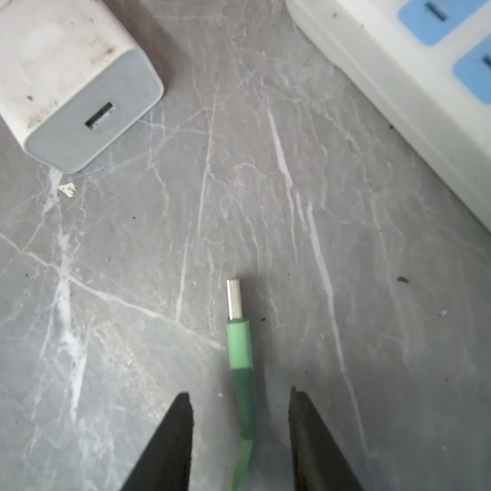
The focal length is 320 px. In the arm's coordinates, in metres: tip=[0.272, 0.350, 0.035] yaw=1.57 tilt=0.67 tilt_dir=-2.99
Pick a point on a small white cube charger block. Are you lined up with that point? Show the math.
Small white cube charger block: pixel (64, 71)
Going straight down, the gripper lands at: (249, 393)
Error right in the picture ~ -0.062 m
Error up in the picture ~ 0.101 m
Picture right, in the arm's axes = (cos(yaw), sin(yaw)) = (cos(1.57), sin(1.57)) = (0.001, 1.000)
Picture up, in the arm's axes = (-sin(yaw), cos(yaw)) = (-1.000, 0.001)
Move = error right * picture right + error up * picture up = -0.062 * (0.001, 1.000) + 0.101 * (-1.000, 0.001) = (-0.101, -0.062) m
New position = tip + move = (0.272, 0.350) + (-0.101, -0.062) = (0.171, 0.288) m
Length of the move = sqrt((-0.101)**2 + (-0.062)**2) = 0.119 m
Lined up (within 0.02 m)? 0.119 >= 0.02, so no
